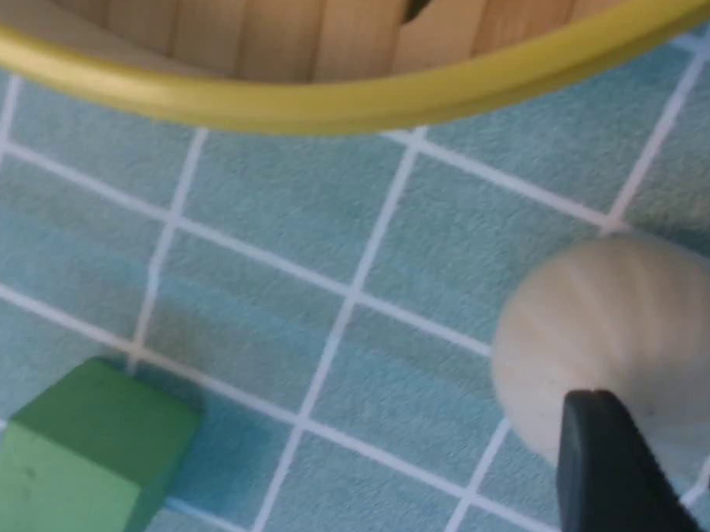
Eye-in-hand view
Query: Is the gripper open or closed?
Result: It can't be told from this view, since only one dark fingertip is visible.
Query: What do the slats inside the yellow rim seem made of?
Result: Wood or bamboo
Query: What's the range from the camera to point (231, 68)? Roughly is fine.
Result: 0.14 m.
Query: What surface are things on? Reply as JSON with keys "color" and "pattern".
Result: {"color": "blue", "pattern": "white grid lines"}
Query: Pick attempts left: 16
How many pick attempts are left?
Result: 16 attempts
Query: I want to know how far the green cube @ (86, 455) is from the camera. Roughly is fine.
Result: 0.17 m.
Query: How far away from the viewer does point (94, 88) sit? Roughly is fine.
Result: 0.10 m.
